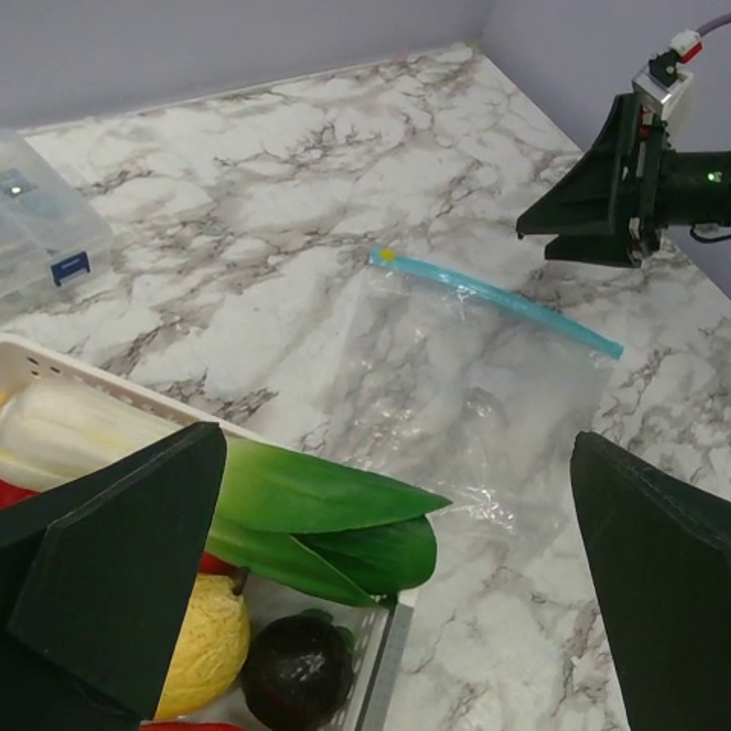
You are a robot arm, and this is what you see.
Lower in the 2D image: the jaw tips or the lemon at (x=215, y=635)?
The lemon at (x=215, y=635)

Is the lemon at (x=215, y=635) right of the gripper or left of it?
Left

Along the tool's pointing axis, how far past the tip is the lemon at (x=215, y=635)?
1.2 centimetres

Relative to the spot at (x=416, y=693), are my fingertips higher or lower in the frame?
Higher

